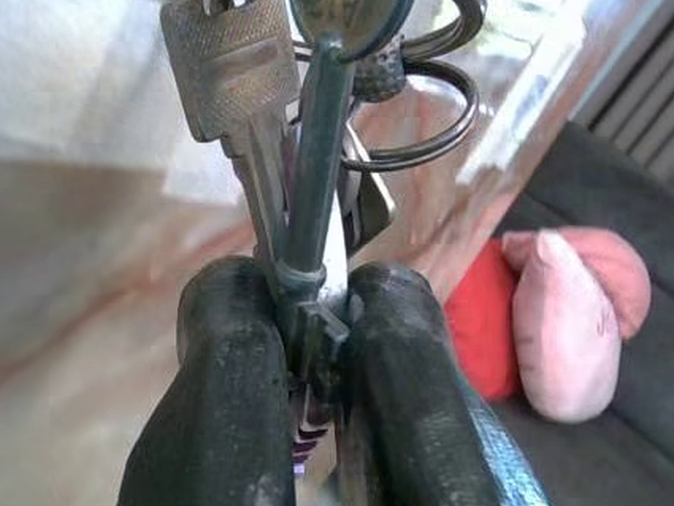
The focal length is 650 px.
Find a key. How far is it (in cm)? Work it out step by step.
Position in the image: (232, 54)
Endpoints: (221, 3), (272, 260)
Apparent size = √((272 − 221)² + (260 − 3)²) = 262 px
Real size ≈ 3.5 cm
Distance from the camera = focal length × real size ÷ apparent size = 650 × 3.5 ÷ 262 = 8.7 cm
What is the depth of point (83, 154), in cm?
12.6
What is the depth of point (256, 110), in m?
0.087
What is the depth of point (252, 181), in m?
0.088
